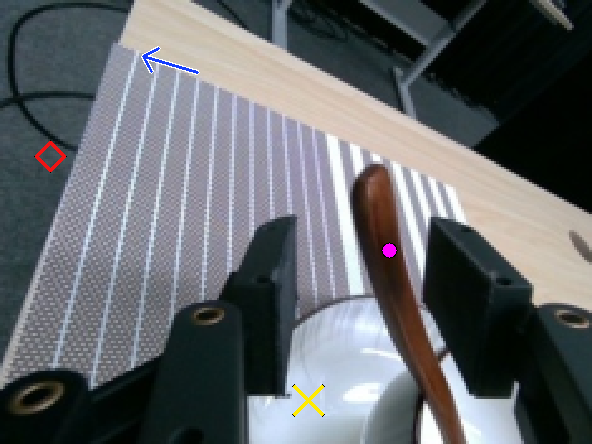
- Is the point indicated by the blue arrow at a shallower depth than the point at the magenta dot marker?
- No.
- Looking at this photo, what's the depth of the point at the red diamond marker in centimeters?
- The camera is 94 centimeters from the point at the red diamond marker.
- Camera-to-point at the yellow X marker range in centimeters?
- 18 centimeters, roughly.
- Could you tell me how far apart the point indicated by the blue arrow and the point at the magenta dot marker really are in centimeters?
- About 23 centimeters.
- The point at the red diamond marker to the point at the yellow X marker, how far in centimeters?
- Around 96 centimeters, point to point.
